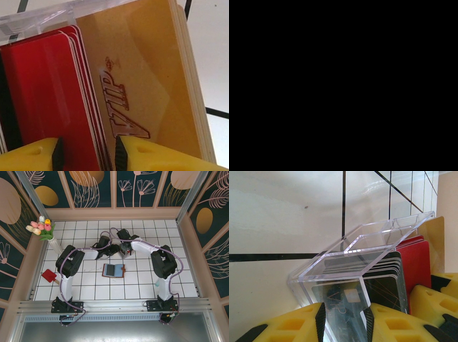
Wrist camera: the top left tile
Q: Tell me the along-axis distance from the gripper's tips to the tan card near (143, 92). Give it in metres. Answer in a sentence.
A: The forward offset of the tan card near (143, 92) from the gripper's fingertips along the tool axis is 0.007 m.
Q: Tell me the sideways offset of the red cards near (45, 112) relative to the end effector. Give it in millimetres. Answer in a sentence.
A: To be in line with the red cards near (45, 112), the fingertips should slide 15 mm left.
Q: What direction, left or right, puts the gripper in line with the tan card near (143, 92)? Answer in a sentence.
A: Compared with the jaws, the tan card near (143, 92) is off to the right.
